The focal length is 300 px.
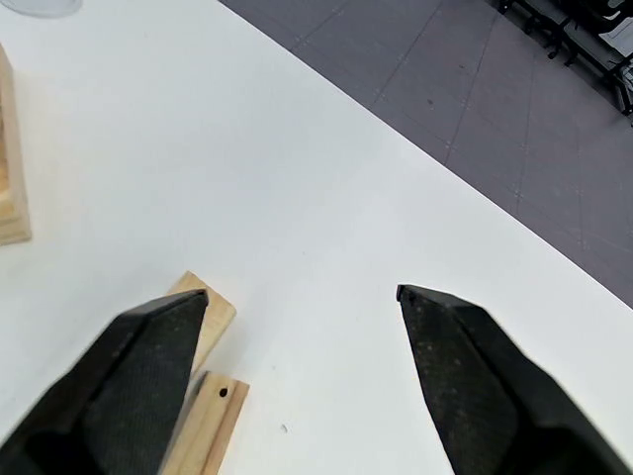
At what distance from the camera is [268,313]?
0.582 ft

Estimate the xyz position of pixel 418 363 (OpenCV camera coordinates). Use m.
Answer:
(0.032, 0.029, 0.089)

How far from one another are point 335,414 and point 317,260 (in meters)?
0.093

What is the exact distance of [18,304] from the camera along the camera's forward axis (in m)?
0.140

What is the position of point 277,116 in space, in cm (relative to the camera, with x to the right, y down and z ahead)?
(-2.7, -11.9, 24.0)

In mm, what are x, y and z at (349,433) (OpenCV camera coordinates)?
(22, 93, 166)

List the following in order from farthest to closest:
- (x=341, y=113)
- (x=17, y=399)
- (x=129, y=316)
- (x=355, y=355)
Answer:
1. (x=341, y=113)
2. (x=355, y=355)
3. (x=17, y=399)
4. (x=129, y=316)

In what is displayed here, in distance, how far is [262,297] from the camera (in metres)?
0.180

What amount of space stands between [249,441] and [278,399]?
2.3cm

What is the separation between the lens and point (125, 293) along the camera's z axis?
15.6 centimetres

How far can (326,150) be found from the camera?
0.244 metres

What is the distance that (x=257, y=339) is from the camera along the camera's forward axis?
0.554 ft

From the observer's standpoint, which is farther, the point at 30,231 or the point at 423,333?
the point at 30,231

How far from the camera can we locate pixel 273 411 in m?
0.158

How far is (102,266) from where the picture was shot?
0.157m

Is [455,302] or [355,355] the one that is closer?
[455,302]

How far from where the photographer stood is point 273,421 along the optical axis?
0.513 feet

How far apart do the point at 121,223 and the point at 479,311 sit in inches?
7.05

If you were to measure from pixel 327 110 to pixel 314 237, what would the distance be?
5.06 inches

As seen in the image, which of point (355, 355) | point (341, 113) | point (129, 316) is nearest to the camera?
point (129, 316)

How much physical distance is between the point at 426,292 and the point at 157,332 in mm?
72

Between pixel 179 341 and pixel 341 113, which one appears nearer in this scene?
pixel 179 341

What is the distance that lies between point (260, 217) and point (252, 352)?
0.287ft
